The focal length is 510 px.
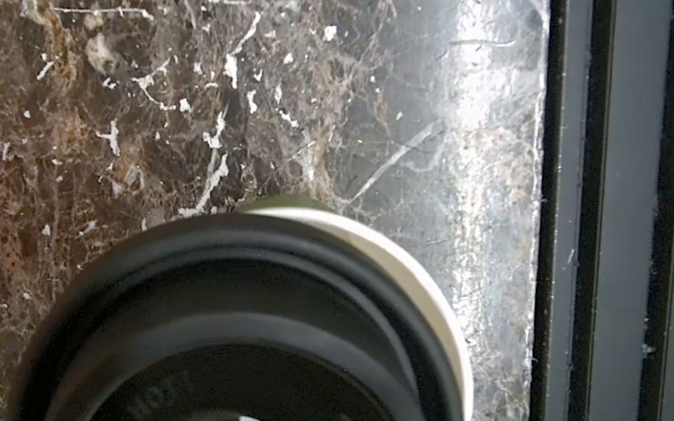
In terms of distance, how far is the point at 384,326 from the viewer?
93 mm

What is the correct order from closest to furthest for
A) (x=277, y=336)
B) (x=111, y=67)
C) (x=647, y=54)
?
(x=277, y=336) → (x=111, y=67) → (x=647, y=54)

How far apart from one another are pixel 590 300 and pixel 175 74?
20.2 centimetres

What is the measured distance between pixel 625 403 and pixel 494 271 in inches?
3.12

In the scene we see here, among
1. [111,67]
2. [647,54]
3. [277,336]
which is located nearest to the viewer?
[277,336]

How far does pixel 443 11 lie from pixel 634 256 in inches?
4.95

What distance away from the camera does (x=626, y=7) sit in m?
0.231

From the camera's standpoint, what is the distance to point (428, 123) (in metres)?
0.231

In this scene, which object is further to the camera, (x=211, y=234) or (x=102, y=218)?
(x=102, y=218)

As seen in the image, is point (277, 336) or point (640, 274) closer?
point (277, 336)

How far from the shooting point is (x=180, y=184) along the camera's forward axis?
22.3 cm

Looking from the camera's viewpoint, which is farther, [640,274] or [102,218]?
[640,274]

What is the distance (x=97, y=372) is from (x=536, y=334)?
218 mm

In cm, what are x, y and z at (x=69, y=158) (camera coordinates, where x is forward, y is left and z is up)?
(21.6, 12.5, 2.3)

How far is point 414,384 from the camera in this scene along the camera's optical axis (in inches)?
3.81

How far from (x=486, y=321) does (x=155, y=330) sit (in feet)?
0.654

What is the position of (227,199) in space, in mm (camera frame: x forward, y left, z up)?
(227, 51, 5)

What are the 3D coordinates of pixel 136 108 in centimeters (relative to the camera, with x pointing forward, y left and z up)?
(21.6, 9.1, 4.3)

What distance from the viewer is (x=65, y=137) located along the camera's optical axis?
214 mm

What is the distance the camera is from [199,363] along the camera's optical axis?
77 mm

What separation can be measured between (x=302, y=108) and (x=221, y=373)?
160 millimetres

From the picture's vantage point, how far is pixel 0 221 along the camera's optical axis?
21.7cm

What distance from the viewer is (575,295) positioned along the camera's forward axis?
0.251 m
